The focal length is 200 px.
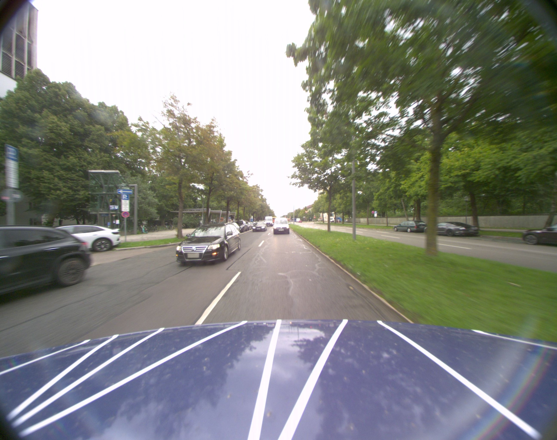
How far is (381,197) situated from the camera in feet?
98.6

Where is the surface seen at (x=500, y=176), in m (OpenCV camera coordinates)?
(16.14, -3.35, 14.30)

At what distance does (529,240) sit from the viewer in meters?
12.4

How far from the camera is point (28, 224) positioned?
2799 cm

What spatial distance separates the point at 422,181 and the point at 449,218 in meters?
19.4

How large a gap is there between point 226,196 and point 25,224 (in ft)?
93.6

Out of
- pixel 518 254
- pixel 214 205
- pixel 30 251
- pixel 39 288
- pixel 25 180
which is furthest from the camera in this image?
pixel 214 205

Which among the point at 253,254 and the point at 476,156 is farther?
the point at 476,156

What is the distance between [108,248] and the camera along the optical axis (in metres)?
11.6

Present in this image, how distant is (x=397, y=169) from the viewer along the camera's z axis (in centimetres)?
836

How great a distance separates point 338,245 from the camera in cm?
1060

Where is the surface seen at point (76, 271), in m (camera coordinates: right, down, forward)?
(-5.42, 1.31, 5.20)

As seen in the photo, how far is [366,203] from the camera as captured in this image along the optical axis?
46.5 meters

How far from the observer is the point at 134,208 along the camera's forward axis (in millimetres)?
21923

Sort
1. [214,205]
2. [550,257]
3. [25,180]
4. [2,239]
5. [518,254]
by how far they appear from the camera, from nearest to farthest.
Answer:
[2,239]
[550,257]
[518,254]
[25,180]
[214,205]

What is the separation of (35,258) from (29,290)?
2.27 ft

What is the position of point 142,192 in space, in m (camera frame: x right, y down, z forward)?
(-18.76, -4.04, 26.75)

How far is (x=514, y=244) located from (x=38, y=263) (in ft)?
75.3

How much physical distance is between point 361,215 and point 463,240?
65303 mm

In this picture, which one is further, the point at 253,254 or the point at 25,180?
the point at 25,180

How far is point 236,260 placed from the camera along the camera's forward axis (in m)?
8.48

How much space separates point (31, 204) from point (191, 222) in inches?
840
